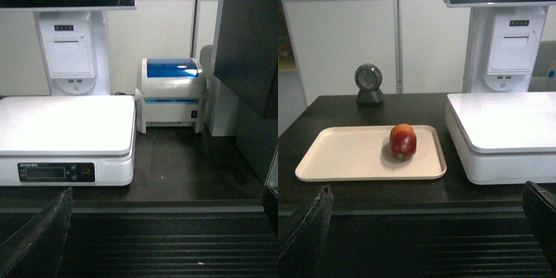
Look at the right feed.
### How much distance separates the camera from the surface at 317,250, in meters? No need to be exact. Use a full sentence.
The surface at 317,250 appears at a camera distance of 0.08 m.

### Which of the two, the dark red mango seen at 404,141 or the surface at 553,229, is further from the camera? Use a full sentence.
As for the dark red mango seen at 404,141 and the surface at 553,229, the farther away is the dark red mango seen at 404,141.

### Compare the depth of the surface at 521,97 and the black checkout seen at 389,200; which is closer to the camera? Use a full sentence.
Between the surface at 521,97 and the black checkout seen at 389,200, the one closer to the camera is the black checkout seen at 389,200.

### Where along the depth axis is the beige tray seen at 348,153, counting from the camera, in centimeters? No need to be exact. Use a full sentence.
Looking through the camera, the beige tray seen at 348,153 is about 53 cm away.

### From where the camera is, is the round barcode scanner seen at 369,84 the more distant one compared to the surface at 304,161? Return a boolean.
true

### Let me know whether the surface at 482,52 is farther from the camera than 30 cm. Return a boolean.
true

